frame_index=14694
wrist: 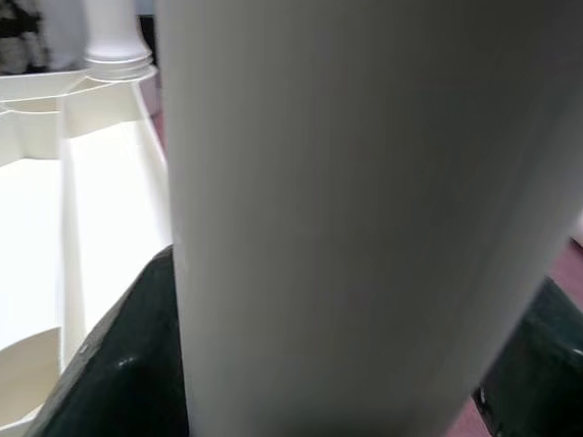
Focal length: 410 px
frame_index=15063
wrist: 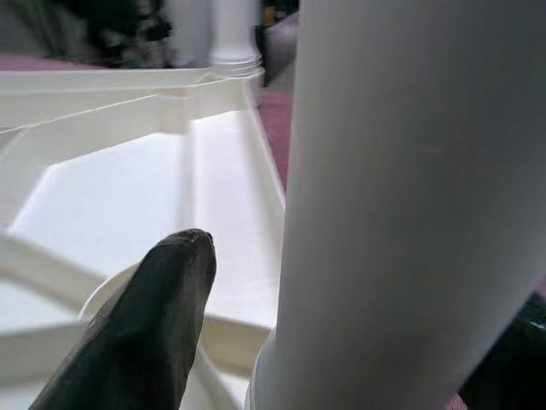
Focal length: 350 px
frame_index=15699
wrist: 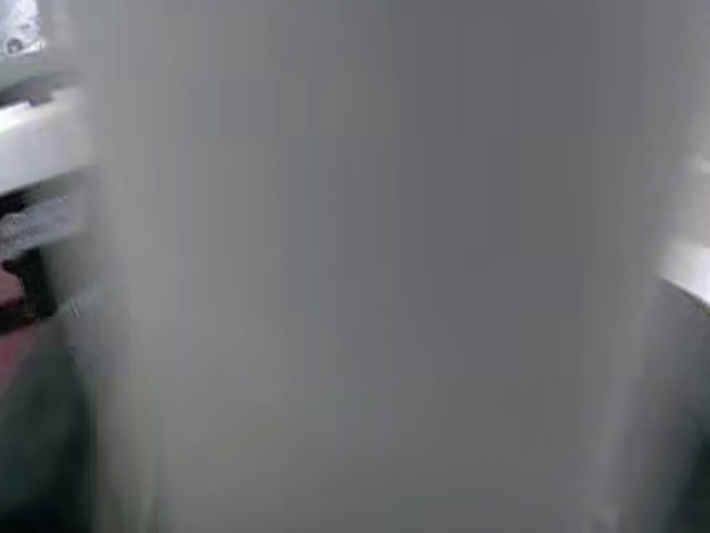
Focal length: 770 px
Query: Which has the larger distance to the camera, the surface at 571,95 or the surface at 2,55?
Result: The surface at 2,55 is farther.
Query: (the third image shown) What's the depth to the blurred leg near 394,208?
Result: The camera is 2.4 inches from the blurred leg near 394,208.
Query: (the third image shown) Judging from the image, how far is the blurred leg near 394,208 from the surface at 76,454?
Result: Around 1.3 inches, point to point.
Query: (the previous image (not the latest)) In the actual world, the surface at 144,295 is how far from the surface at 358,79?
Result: About 2.1 inches apart.
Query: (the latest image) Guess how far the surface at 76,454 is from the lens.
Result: 2.5 inches, roughly.
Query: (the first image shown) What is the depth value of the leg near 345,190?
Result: Roughly 2.0 inches.
